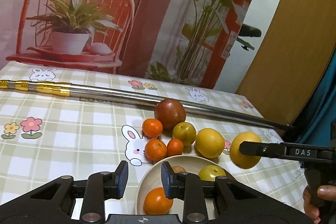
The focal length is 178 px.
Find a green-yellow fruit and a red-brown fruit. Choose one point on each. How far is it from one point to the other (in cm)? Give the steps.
Green-yellow fruit: at (183, 133), depth ~ 31.3 cm
Red-brown fruit: at (170, 113), depth ~ 33.0 cm
Gap in the image plane ~ 4.1 cm
Depth gap = 33.0 - 31.3 = 1.7 cm
Straight-line distance = sqrt(gap in the image plane**2 + depth gap**2) = sqrt(4.1**2 + 1.7**2) = 4.4 cm
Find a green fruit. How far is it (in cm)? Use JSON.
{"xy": [212, 173], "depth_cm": 24.7}
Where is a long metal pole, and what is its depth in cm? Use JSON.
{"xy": [103, 92], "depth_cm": 36.4}
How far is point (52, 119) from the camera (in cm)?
29.4
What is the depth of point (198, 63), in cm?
73.9
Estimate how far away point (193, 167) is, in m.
0.284
